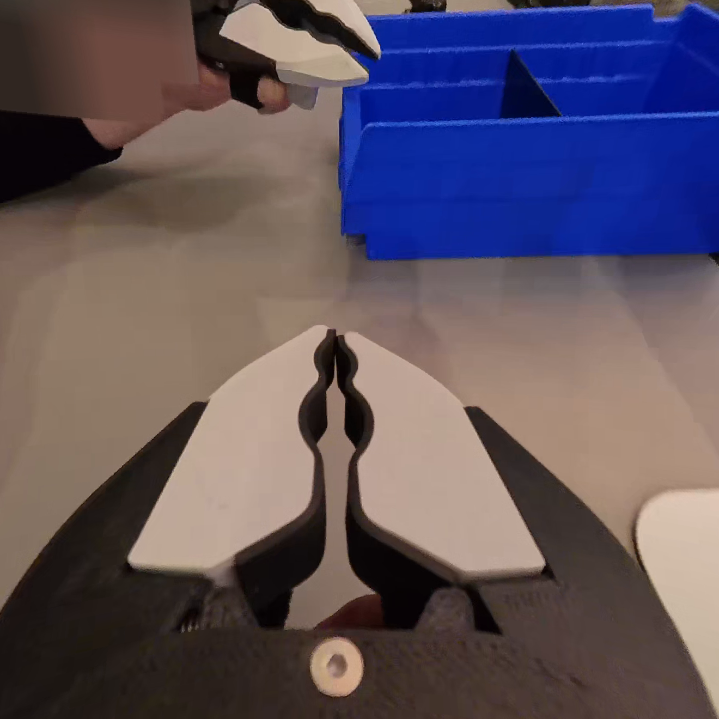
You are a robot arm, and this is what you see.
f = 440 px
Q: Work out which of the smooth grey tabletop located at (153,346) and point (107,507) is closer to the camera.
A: Of the two, the smooth grey tabletop located at (153,346) and point (107,507), the one nearest the camera is point (107,507).
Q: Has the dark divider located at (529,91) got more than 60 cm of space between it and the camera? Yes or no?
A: No
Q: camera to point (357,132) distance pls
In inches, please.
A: Point (357,132) sits 13.9 in from the camera.
